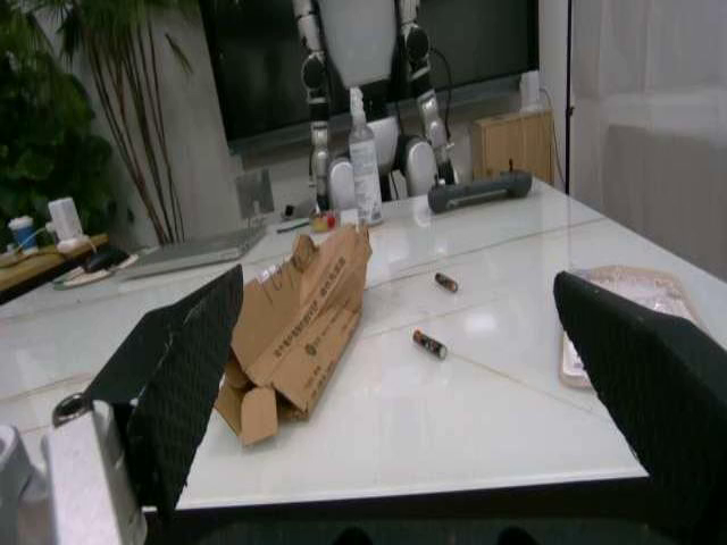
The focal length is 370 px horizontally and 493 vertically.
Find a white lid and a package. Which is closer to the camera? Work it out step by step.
White lid: at (21, 221), depth ≈ 162.8 cm
Package: at (301, 311), depth ≈ 39.5 cm
Compare the depths: 39.5 < 162.8
Closer to the camera: package
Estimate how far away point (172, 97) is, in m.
2.451
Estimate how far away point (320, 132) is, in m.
1.053
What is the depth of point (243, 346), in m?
0.318
